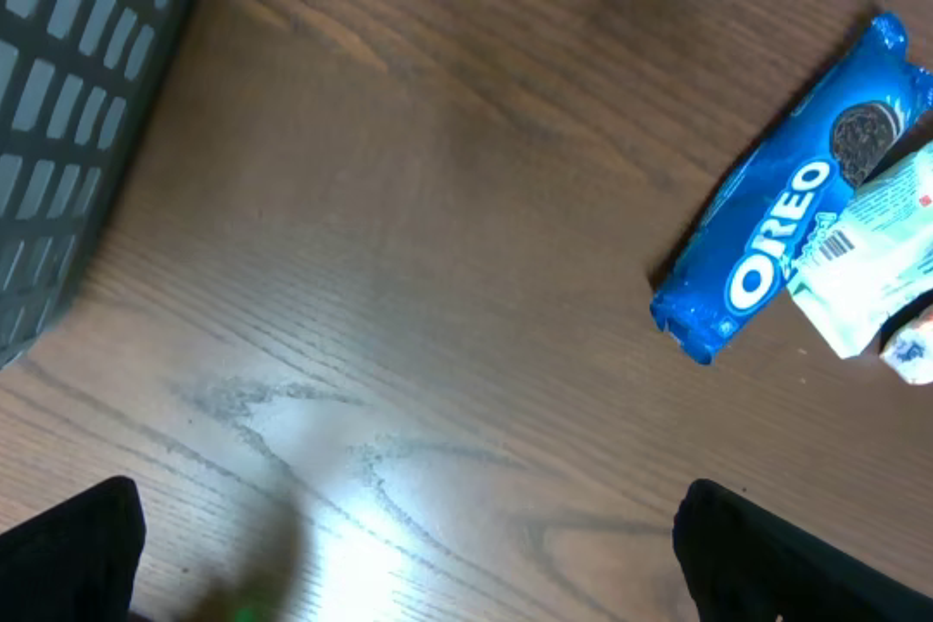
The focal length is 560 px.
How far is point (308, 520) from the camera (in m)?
0.354
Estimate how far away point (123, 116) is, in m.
0.282
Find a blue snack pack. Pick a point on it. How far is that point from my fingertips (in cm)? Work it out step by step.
Where the fingertips would meet: pixel (399, 511), depth ≈ 9.5 cm
Blue snack pack: pixel (783, 197), depth ≈ 29.4 cm
Forward = object depth − fingertip depth = 29.4 − 9.5 = 19.9 cm
Right of the fingertips ≈ 20.1 cm
Down from the fingertips ≈ -9.4 cm
Distance = √(forward² + right² + down²) = √(19.9² + 20.1² + (-9.4)²) = 29.8 cm
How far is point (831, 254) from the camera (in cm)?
29.7
